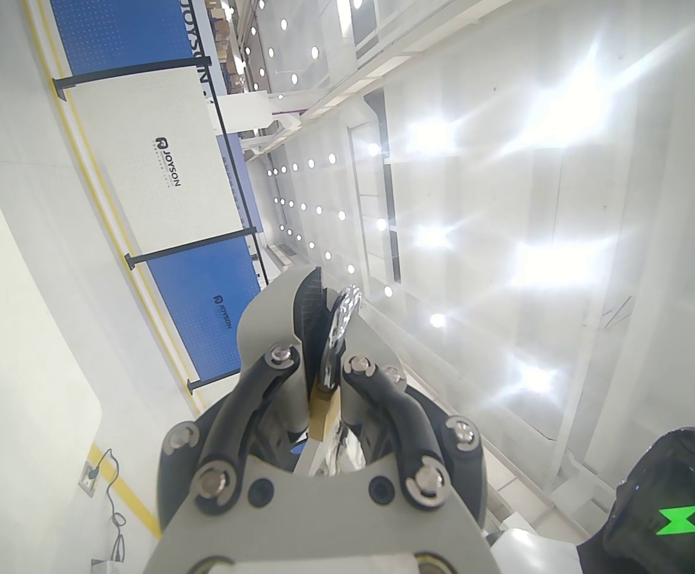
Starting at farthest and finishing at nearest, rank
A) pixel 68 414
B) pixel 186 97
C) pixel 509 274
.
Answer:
1. pixel 509 274
2. pixel 186 97
3. pixel 68 414

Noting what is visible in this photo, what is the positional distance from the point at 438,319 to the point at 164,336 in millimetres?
5625

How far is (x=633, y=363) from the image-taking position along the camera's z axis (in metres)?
3.613

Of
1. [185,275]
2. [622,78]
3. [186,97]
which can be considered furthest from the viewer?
[622,78]

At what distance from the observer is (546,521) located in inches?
195.59

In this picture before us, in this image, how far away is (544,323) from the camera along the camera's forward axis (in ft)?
15.619

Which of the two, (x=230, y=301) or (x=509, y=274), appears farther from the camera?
(x=509, y=274)

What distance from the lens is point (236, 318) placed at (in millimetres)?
3058

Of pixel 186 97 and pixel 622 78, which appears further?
pixel 622 78

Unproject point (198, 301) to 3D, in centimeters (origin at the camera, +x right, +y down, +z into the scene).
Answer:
(-152.0, 14.3, 284.9)

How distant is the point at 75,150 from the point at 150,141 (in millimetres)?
570

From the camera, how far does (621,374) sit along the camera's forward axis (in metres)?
3.780

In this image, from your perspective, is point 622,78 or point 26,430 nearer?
point 26,430

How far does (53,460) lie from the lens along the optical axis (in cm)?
32.6

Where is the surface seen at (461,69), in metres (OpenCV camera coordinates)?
(1.846, -3.536, 4.663)

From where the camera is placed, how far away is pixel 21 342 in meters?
0.331

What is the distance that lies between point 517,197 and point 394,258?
3.441m

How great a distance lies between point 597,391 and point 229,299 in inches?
211.28

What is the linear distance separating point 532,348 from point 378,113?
5.787 m

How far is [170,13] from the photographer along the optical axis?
6.619 ft

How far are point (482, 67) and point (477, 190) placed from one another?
1.825 meters

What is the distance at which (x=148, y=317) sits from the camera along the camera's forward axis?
2.659 metres

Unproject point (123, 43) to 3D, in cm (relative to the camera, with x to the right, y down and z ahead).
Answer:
(-170.3, -185.6, 197.8)
